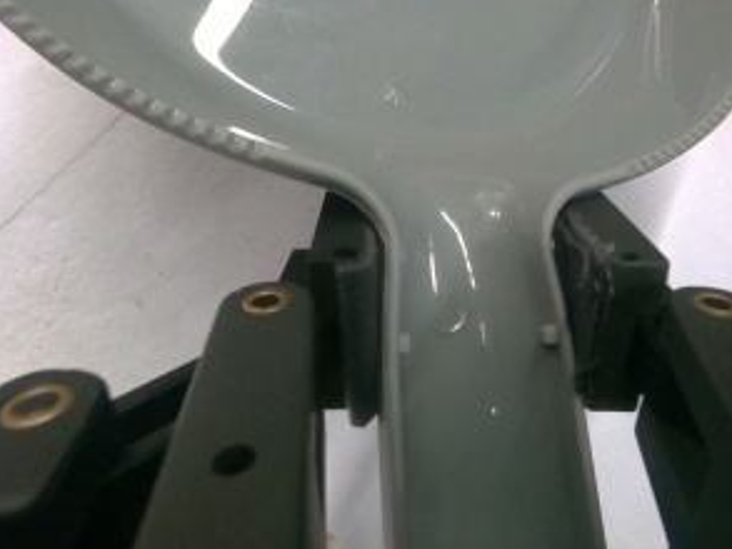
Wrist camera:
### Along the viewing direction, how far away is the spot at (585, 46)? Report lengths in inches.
5 in.

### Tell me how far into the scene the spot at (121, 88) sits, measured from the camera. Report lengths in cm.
9 cm.

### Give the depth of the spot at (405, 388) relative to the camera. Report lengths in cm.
9 cm.

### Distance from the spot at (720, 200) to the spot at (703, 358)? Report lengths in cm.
14 cm.

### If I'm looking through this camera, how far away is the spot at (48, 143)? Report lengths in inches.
7 in.

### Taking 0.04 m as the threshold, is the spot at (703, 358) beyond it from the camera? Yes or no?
Yes.

